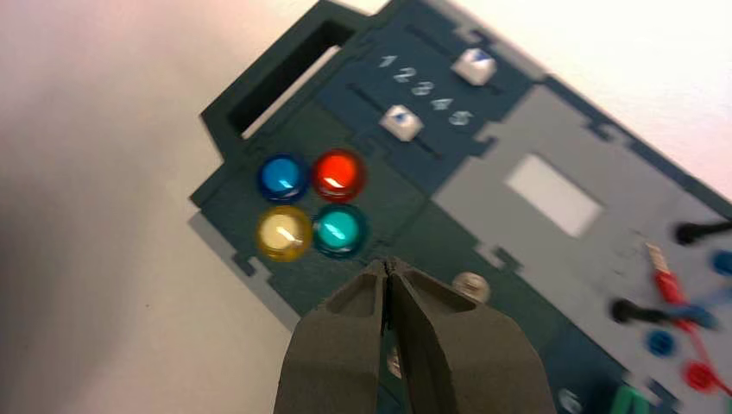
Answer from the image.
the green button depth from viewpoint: 20.7 cm.
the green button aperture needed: 3.2 cm.
